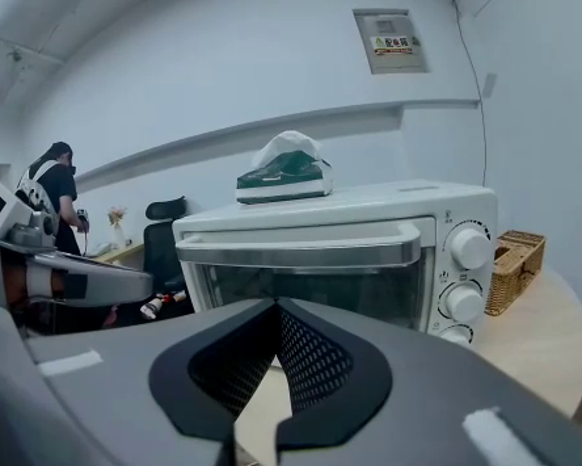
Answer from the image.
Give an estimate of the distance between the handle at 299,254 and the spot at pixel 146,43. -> 2102 mm
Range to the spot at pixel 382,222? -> 192 mm
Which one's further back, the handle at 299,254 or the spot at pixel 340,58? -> the spot at pixel 340,58
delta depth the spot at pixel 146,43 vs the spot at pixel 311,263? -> 764 mm
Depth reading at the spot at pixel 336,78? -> 990 mm
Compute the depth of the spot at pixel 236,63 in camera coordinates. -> 993 mm
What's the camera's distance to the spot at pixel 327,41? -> 923 mm
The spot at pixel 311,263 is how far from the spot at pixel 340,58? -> 1390 mm
